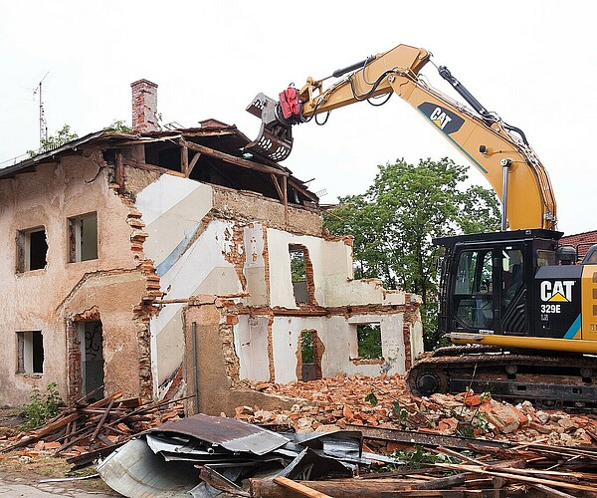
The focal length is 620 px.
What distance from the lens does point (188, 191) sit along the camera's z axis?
14.5 m

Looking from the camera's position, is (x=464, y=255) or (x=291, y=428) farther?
(x=464, y=255)

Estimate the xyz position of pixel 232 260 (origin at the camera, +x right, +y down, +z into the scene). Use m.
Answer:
(-1.66, 0.29, 15.60)

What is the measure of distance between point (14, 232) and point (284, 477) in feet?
39.1

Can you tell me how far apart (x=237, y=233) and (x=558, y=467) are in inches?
441

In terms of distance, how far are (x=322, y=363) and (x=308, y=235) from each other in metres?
3.79

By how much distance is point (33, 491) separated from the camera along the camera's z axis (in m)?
6.85

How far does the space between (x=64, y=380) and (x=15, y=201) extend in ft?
15.1

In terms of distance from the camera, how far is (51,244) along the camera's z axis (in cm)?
1412

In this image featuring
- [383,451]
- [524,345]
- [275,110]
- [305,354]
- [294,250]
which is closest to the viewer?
[383,451]

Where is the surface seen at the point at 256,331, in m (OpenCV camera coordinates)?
(-1.07, 2.07, 15.75)

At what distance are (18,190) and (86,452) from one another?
344 inches

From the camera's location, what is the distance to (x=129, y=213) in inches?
496

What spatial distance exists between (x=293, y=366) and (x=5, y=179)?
857 cm

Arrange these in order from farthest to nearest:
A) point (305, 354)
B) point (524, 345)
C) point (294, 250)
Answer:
1. point (305, 354)
2. point (294, 250)
3. point (524, 345)

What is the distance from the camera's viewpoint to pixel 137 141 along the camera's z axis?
1282 cm

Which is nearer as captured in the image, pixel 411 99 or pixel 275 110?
pixel 411 99

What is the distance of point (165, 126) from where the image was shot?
16875mm

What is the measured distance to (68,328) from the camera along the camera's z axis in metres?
13.5

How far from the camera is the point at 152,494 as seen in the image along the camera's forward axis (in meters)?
6.16

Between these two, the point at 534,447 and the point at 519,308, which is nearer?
the point at 534,447

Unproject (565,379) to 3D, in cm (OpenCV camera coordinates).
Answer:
(402, 197, 939)

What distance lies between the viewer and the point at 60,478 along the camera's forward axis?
7.39 meters
